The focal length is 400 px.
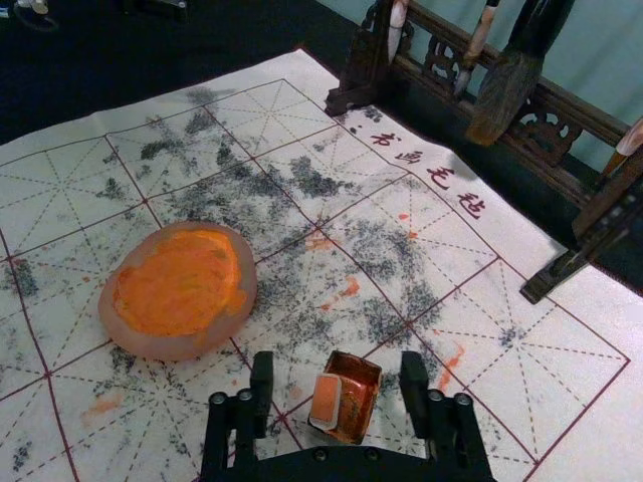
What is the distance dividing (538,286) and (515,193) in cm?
10.4

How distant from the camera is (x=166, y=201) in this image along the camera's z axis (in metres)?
0.317

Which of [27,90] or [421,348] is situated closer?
[421,348]

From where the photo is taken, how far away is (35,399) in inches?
8.68

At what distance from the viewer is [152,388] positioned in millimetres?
227

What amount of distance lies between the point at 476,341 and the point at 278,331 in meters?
0.127

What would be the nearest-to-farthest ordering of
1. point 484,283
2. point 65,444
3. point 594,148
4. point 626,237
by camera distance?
point 65,444
point 484,283
point 626,237
point 594,148

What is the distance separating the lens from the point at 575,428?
0.731 feet

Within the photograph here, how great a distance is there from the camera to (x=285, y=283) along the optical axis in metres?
0.275

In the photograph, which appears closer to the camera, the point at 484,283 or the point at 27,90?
the point at 484,283

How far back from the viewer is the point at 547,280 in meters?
0.261

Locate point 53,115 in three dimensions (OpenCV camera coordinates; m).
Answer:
(-0.254, -0.120, 0.376)

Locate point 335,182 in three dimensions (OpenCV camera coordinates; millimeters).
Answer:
(14, -51, 342)

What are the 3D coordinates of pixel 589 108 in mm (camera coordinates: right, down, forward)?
(166, -81, 240)

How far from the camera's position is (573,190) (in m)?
0.265

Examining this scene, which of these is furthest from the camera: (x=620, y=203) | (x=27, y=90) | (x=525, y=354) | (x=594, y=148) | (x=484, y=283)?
(x=27, y=90)

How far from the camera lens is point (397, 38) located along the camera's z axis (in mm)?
340

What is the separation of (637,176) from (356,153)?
210 millimetres

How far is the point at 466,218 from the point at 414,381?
0.200 m

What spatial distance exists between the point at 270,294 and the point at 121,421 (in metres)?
0.112

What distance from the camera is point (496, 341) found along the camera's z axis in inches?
9.98

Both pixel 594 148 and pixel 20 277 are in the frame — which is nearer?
pixel 20 277

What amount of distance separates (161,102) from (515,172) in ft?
1.149
